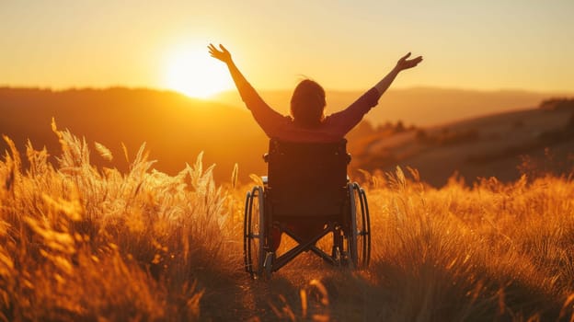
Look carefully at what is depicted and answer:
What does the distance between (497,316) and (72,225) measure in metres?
3.15

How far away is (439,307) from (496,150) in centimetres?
3642

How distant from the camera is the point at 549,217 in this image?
22.6ft

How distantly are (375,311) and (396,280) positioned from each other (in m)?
0.69

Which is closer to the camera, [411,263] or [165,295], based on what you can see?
[165,295]

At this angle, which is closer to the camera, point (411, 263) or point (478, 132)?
point (411, 263)

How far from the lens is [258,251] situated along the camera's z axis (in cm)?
547

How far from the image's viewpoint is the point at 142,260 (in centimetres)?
457

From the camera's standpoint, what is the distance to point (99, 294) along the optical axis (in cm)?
343

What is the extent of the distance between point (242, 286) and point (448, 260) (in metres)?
1.65

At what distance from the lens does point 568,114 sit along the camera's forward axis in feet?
151

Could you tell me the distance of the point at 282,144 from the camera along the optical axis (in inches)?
203

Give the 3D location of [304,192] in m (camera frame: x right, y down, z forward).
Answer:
(0.14, 0.27, 5.21)

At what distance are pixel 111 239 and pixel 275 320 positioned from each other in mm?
1375

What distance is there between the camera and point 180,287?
12.9 feet

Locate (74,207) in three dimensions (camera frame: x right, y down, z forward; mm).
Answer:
(-1276, 279, 3689)

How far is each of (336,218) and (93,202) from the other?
6.67 ft

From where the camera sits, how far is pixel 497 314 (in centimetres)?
386

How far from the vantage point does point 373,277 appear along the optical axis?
488 centimetres

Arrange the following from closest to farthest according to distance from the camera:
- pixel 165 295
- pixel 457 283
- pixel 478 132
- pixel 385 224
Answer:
pixel 165 295, pixel 457 283, pixel 385 224, pixel 478 132

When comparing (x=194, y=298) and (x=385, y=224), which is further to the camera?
(x=385, y=224)

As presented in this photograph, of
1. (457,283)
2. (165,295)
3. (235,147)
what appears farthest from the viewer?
(235,147)

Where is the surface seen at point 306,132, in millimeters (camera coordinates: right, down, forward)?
(169, -248, 5246)
